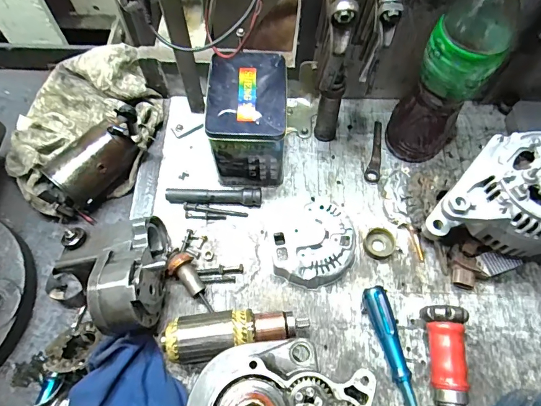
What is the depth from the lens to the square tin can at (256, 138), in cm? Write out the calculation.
Opposite edges: (248, 51), (242, 185)
True size across the view ≈ 17.5 cm
Size in the image = √((248 - 242)² + (185 - 51)²) = 134 px
Focal length ≈ 400 px
Depth = focal length × true size / size in the image = 400 × 17.5 / 134 = 52.2 cm
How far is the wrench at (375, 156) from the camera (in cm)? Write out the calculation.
Opposite edges: (376, 120), (371, 183)
True size across the view ≈ 9.0 cm
Size in the image = √((376 - 371)² + (183 - 120)²) = 63 px
Depth = focal length × true size / size in the image = 400 × 9.0 / 63 = 57.1 cm
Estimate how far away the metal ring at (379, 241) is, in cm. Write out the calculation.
Opposite edges: (363, 243), (395, 243)
True size across the view ≈ 4.2 cm
Size in the image = 395 - 363 = 32 px
Depth = focal length × true size / size in the image = 400 × 4.2 / 32 = 52.5 cm
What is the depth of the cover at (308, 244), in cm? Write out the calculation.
Opposite edges: (315, 200), (315, 288)
True size across the view ≈ 11.1 cm
Size in the image = 288 - 200 = 88 px
Depth = focal length × true size / size in the image = 400 × 11.1 / 88 = 50.5 cm
